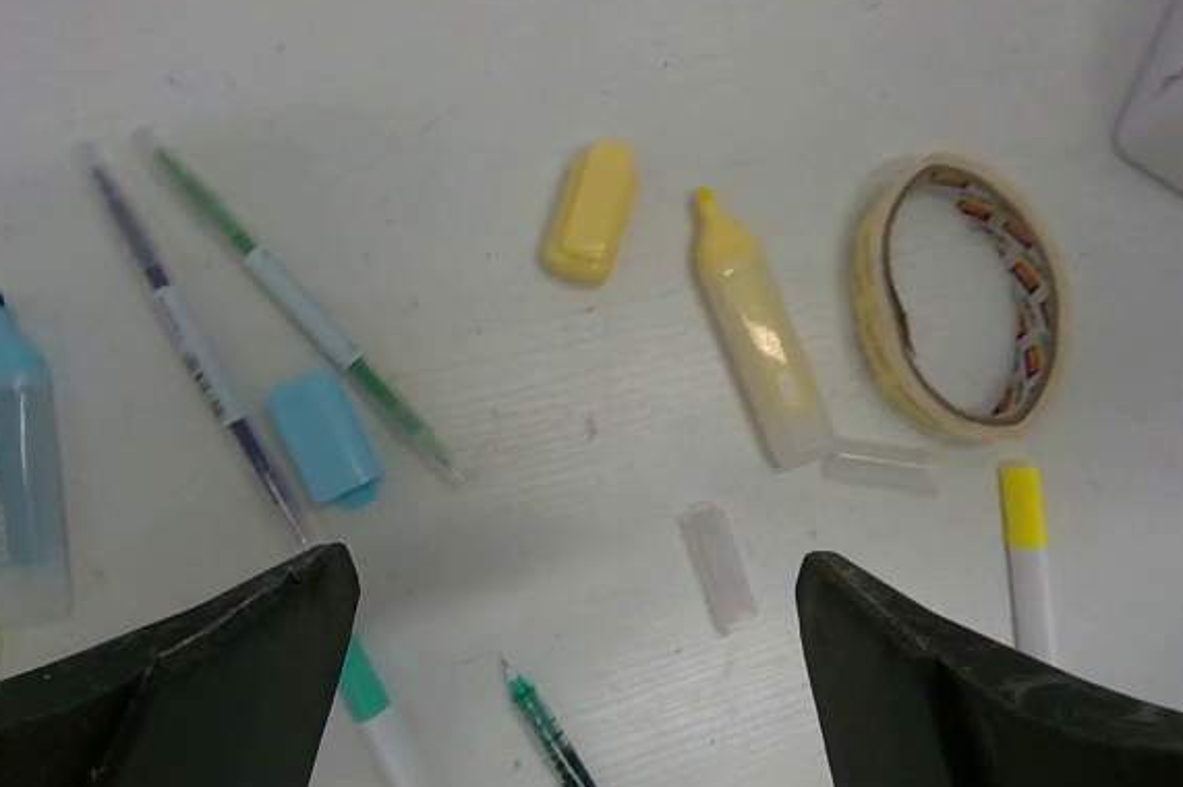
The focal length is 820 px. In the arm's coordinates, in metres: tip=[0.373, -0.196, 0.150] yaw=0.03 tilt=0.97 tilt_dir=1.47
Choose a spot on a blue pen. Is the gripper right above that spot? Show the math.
Blue pen: pixel (172, 311)
Where the gripper would land: (522, 551)
Offset right in the picture: about -0.113 m
Offset up in the picture: about 0.076 m
Picture right, in the arm's axes = (cos(yaw), sin(yaw)) = (cos(0.03), sin(0.03)) = (1.000, 0.030)
Picture up, in the arm's axes = (-sin(yaw), cos(yaw)) = (-0.030, 1.000)
Move = offset right * picture right + offset up * picture up = -0.113 * (1.000, 0.030) + 0.076 * (-0.030, 1.000) = (-0.115, 0.073) m
Target = tip + move = (0.373, -0.196) + (-0.115, 0.073) = (0.258, -0.123) m
Distance to move = sqrt((-0.115)^2 + 0.073^2) = 0.136 m
Lined up (within 0.02 m)? 0.136 >= 0.02, so no
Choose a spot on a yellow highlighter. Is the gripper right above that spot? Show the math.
Yellow highlighter: pixel (775, 380)
Where the gripper would land: (522, 551)
Offset right in the picture: about 0.086 m
Offset up in the picture: about 0.058 m
Picture right, in the arm's axes = (cos(yaw), sin(yaw)) = (cos(0.03), sin(0.03)) = (1.000, 0.030)
Picture up, in the arm's axes = (-sin(yaw), cos(yaw)) = (-0.030, 1.000)
Move = offset right * picture right + offset up * picture up = 0.086 * (1.000, 0.030) + 0.058 * (-0.030, 1.000) = (0.084, 0.061) m
Target = tip + move = (0.373, -0.196) + (0.084, 0.061) = (0.457, -0.135) m
Distance to move = sqrt(0.084^2 + 0.061^2) = 0.104 m
Lined up (within 0.02 m)? 0.104 >= 0.02, so no
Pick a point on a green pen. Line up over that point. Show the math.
Green pen: pixel (301, 307)
Where the gripper would land: (522, 551)
Offset right in the picture: about -0.074 m
Offset up in the picture: about 0.079 m
Picture right, in the arm's axes = (cos(yaw), sin(yaw)) = (cos(0.03), sin(0.03)) = (1.000, 0.030)
Picture up, in the arm's axes = (-sin(yaw), cos(yaw)) = (-0.030, 1.000)
Move = offset right * picture right + offset up * picture up = -0.074 * (1.000, 0.030) + 0.079 * (-0.030, 1.000) = (-0.076, 0.077) m
Target = tip + move = (0.373, -0.196) + (-0.076, 0.077) = (0.297, -0.119) m
Distance to move = sqrt((-0.076)^2 + 0.077^2) = 0.108 m
Lined up before moving (within 0.02 m)? 0.108 >= 0.02, so no
